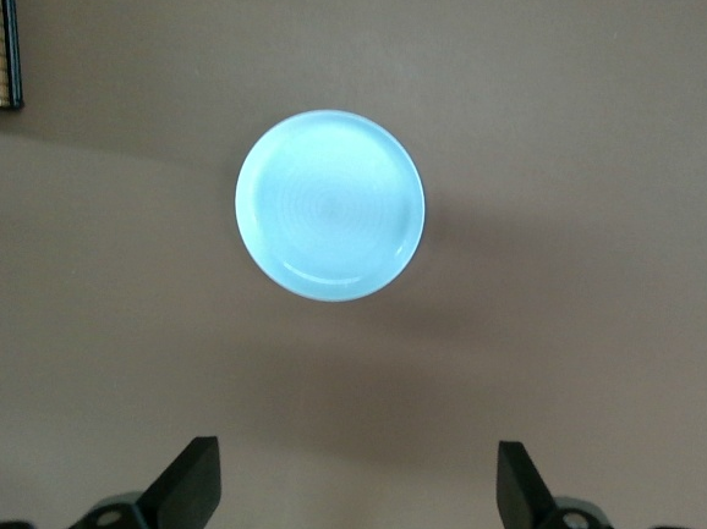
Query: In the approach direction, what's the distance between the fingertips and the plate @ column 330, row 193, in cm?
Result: 32.8 centimeters
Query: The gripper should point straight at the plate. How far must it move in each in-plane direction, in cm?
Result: left 5.0 centimeters, up 11.0 centimeters
